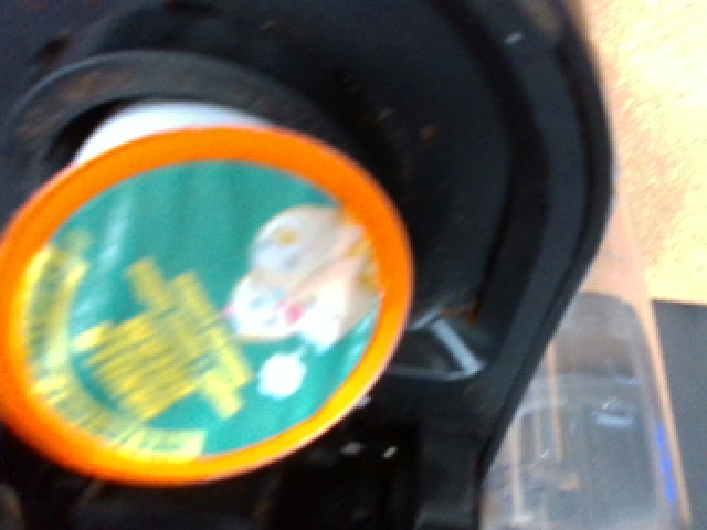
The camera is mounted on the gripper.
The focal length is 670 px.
Input: How far does the camera sit from the spot at 546,182? (in cm)
Output: Roughly 9.1 cm from the viewpoint.
Input: If I'm looking through this camera, how far away is the spot at 314,244? (in cm)
Output: Depth: 8.0 cm.
Input: Give the depth of the spot at 76,325 relative to the camera. (in cm)
Output: About 7.7 cm.
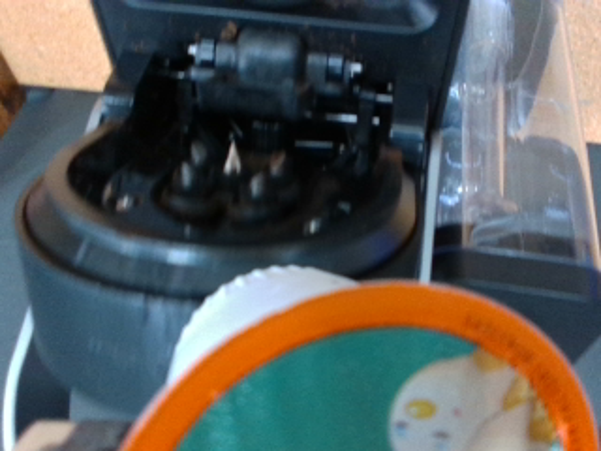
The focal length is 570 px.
Input: How far does the camera sit from the spot at 149,151? (in cm)
Output: Roughly 18.3 cm from the viewpoint.
Input: If I'm looking through this camera, how far away is the spot at 149,363? (in cm)
Output: Depth: 12.0 cm.
Input: Give the depth of the spot at 19,139 relative to the camera. (in cm)
Output: About 58.0 cm.
